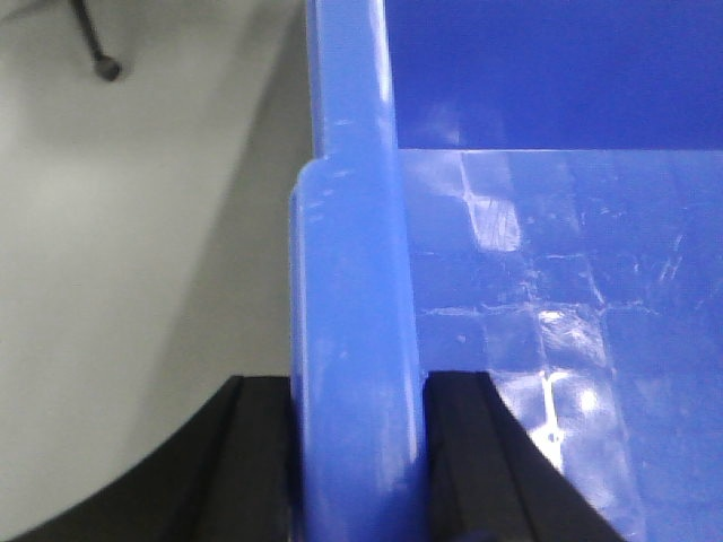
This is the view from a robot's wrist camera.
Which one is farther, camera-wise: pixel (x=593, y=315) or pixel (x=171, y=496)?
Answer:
pixel (x=593, y=315)
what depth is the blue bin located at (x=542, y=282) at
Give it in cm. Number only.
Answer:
29.0
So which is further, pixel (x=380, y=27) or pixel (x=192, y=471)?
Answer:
pixel (x=380, y=27)
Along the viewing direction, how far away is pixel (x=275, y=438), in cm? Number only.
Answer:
9.0
